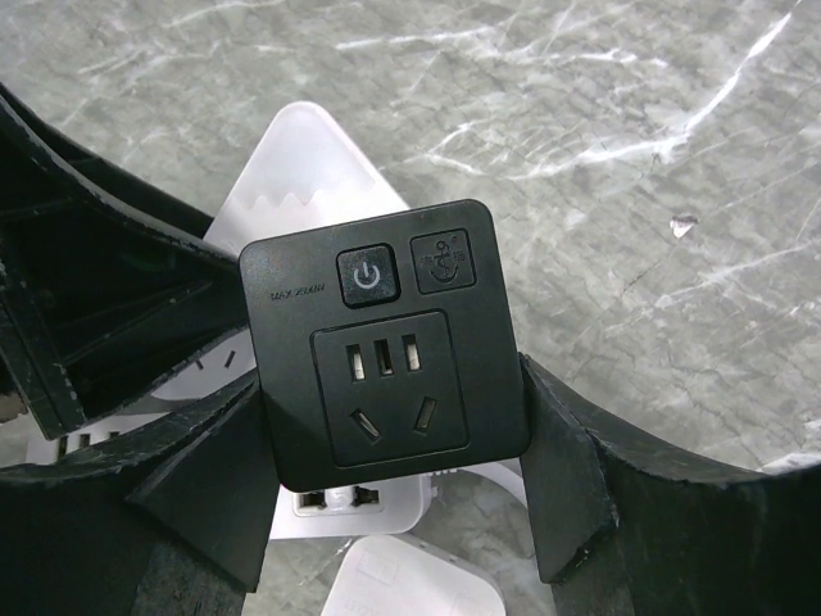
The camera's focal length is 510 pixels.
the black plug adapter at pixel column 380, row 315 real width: 57 mm
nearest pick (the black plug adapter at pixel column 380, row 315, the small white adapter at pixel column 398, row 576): The black plug adapter
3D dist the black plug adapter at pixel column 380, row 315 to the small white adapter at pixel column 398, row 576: 124 mm
